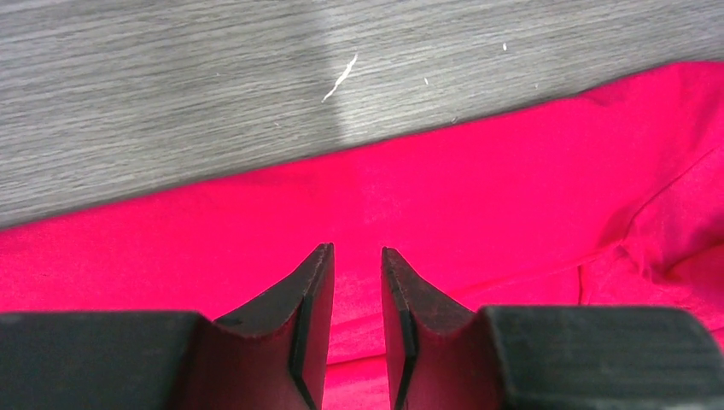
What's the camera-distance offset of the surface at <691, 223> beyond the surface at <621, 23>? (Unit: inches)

about 2.0 inches

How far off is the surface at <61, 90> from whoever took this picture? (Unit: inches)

about 5.9 inches

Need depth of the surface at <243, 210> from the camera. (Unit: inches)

about 7.1 inches

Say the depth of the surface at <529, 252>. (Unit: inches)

about 8.7 inches

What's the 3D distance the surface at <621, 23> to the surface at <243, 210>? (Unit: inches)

about 8.4 inches

